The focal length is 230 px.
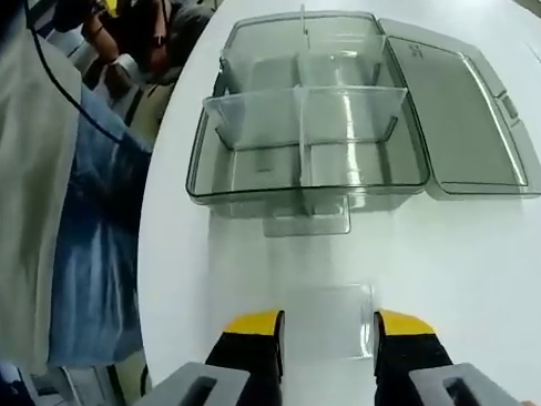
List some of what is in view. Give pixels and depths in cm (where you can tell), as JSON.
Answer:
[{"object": "small clear divider", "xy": [328, 322]}, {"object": "clear plastic organiser box", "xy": [309, 128]}, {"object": "white round table", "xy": [480, 271], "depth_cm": 10.3}]

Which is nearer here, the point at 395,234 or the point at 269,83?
the point at 395,234

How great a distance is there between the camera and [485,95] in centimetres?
12.7

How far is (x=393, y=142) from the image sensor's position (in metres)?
0.129

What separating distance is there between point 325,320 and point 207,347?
8.0 cm

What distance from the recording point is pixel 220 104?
0.397ft

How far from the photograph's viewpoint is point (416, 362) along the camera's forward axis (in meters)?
0.051

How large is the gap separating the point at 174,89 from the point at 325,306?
241 millimetres

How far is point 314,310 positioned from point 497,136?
0.639ft

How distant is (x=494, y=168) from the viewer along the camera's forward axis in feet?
0.357

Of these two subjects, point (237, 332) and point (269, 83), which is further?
point (269, 83)

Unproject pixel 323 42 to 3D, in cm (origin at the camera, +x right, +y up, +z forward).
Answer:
(3.9, 14.6, 17.3)

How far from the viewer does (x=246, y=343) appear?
0.078 meters

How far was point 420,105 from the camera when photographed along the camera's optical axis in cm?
13.5

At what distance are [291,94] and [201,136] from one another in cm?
5.3

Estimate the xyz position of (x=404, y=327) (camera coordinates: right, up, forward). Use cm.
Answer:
(5.1, -5.1, 7.3)

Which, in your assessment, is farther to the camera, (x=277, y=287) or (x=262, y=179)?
(x=262, y=179)

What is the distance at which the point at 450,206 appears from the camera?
12.1 cm
